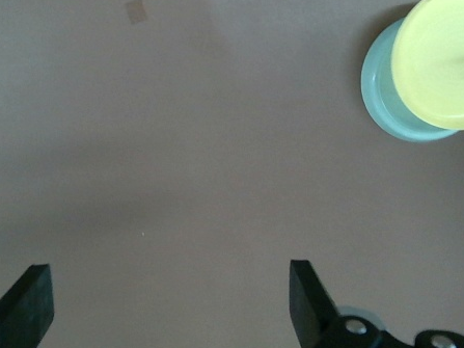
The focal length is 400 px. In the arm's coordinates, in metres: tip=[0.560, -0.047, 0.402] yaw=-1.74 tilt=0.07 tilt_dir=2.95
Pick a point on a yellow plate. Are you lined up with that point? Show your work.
Yellow plate: pixel (459, 55)
Spot straight below the gripper: (191, 117)
Offset right in the picture ≈ 0.311 m
Offset up in the picture ≈ 0.080 m
Picture right, in the arm's axes = (cos(yaw), sin(yaw)) = (cos(-1.74), sin(-1.74)) = (-0.168, -0.986)
Picture up, in the arm's axes = (-sin(yaw), cos(yaw)) = (0.986, -0.168)
Move = offset right * picture right + offset up * picture up = 0.311 * (-0.168, -0.986) + 0.080 * (0.986, -0.168) = (0.027, -0.320) m
Target = tip + move = (0.560, -0.047) + (0.027, -0.320) = (0.587, -0.367) m
Length of the move = sqrt(0.027^2 + (-0.320)^2) = 0.321 m
Lined up (within 0.02 m)? 0.321 >= 0.02, so no
